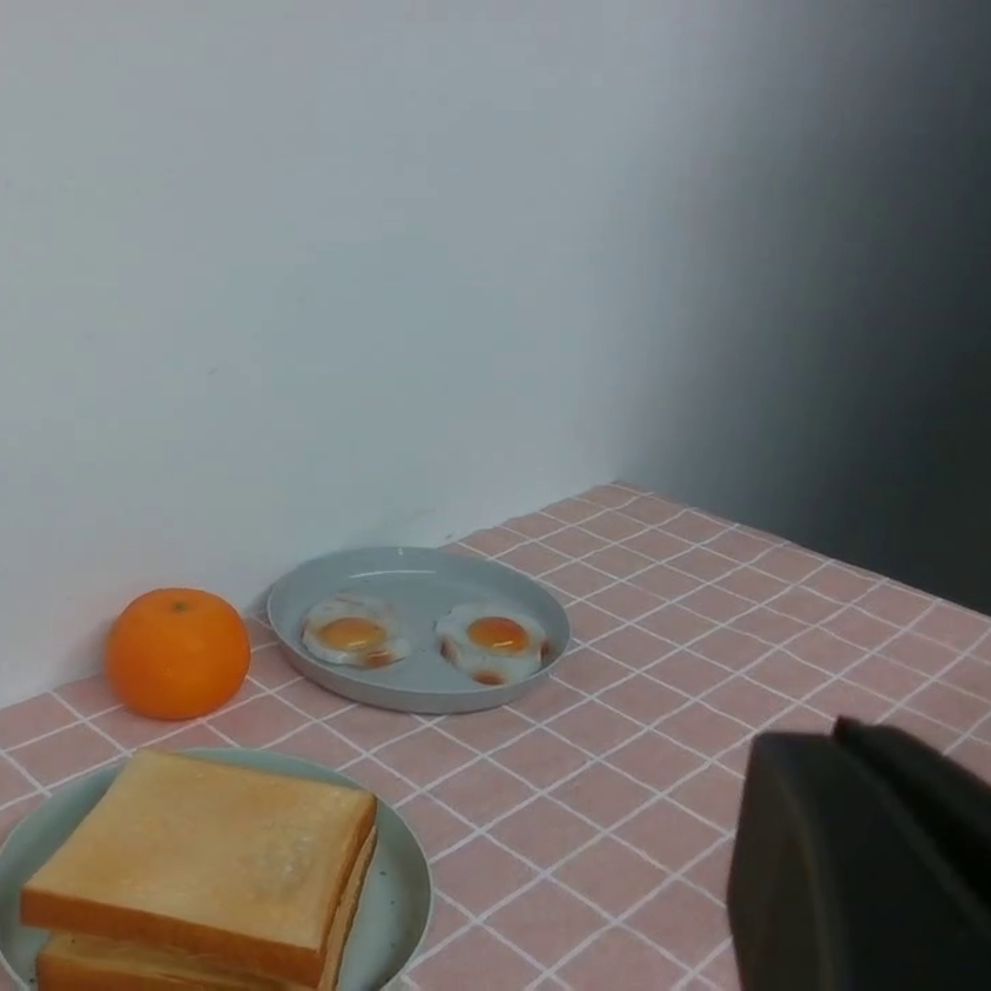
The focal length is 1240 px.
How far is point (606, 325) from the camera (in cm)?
96.9
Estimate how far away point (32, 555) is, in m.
0.671
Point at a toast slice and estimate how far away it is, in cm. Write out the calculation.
Pixel: (201, 869)
Edge pixels: (73, 831), (343, 890)
Size in the image = sqrt((343 - 73)**2 + (890 - 831)**2) = 276 px
Physical size ~ 11.8 cm
Distance = focal length * physical size / size in the image = 1240 * 11.8 / 276 = 53.0 cm
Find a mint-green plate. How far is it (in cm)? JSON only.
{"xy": [390, 924], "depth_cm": 55.5}
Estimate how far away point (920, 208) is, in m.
1.279
